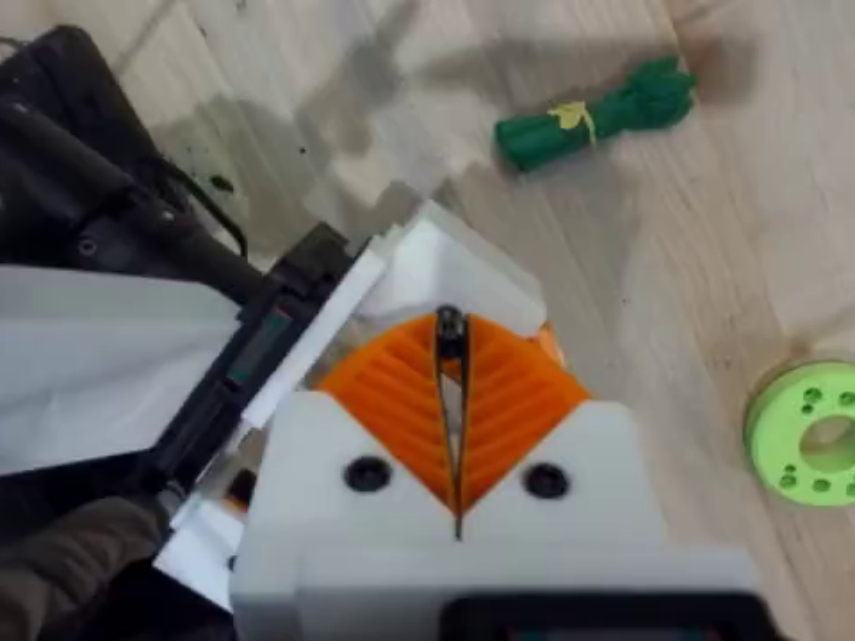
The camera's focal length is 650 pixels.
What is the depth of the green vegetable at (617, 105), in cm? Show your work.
Physical span ≈ 10.3 cm
Opposite edges: (497, 146), (695, 80)
Apparent span = √((695 − 497)² + (146 − 80)²) = 209 px
Depth = focal length × physical span / apparent span = 650 × 10.3 / 209 = 32.0 cm
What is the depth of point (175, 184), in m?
0.37
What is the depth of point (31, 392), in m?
0.16
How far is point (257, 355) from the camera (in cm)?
20.0
